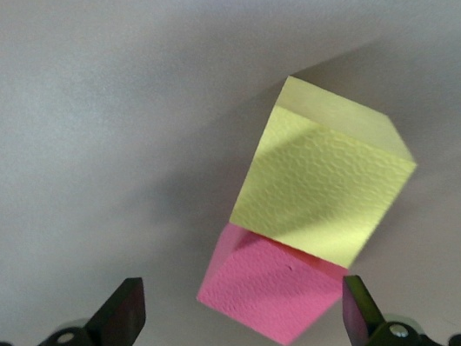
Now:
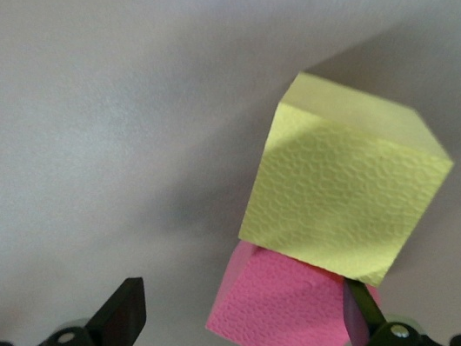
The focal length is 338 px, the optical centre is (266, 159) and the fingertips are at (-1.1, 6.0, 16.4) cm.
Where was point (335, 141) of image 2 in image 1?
[320, 141]
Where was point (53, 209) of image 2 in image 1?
[39, 191]
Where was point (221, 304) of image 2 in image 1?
[211, 280]
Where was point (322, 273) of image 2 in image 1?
[301, 257]
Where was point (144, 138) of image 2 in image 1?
[138, 127]
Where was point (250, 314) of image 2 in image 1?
[237, 290]
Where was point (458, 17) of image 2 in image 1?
[428, 39]
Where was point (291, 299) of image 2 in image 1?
[273, 279]
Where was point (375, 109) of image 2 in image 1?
[355, 114]
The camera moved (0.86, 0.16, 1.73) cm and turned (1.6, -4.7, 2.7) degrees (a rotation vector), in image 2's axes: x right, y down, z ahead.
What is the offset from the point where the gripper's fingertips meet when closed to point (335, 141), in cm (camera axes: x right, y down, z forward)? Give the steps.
Match in image 1: (320, 141)
Lens distortion: small
Corrected for the turn = (320, 141) rotated by (-1.6, 4.7, -2.7) degrees = (348, 147)
Shift in x = 348 - 335 = 13 px
Pixels from centre = 348 - 266 = 82 px
Depth = (focal length × move right - pixels from centre × move ahead) / shift = (338 × 0.86 - 82 × 1.73) / 13 = (290.68 - 141.86) / 13 = 148.82 / 13 = 11.4 cm
Right of the camera = (x - centre x) × depth / focal length = (335 - 266) × 11.4 / 338 = 2.3 cm
Down from the camera = (y - centre y) × depth / focal length = (141 - 159) × 11.4 / 338 = -0.6 cm
Offset = (right, down, depth) - fingertips = (2.3, -0.6, 11.4) - (-1.1, 6.0, 16.4) = (3.4, -6.6, -5.0) cm
Between the fingers? no
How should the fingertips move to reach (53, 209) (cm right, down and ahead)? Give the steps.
Match in image 1: (39, 191)
Lens distortion: small
Corrected for the turn = (39, 191) rotated by (-1.6, 4.7, -2.7) degrees = (78, 208)
Shift in x = 78 - 53 = 25 px
Pixels from centre = 78 - 266 = -188 px
Depth = (focal length × move right - pixels from centre × move ahead) / shift = (338 × 0.86 - (-188) × 1.73) / 25 = (290.68 - (-325.24)) / 25 = 615.92 / 25 = 24.6 cm
Right of the camera ≈ -15.7 cm
Down from the camera ≈ 3.7 cm
Offset = (right, down, depth) - fingertips = (-15.7, 3.7, 24.6) - (-1.1, 6.0, 16.4) = (-14.6, -2.3, 8.2) cm
Between the fingers? no
